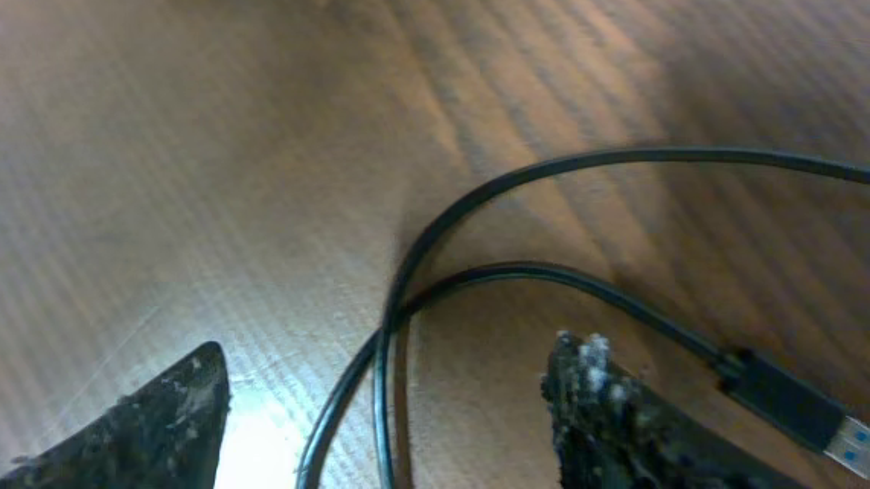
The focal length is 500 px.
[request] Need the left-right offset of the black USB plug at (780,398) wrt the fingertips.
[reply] 11.2 centimeters to the right
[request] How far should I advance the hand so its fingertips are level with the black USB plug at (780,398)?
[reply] 3.2 centimeters
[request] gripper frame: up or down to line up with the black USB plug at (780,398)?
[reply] down
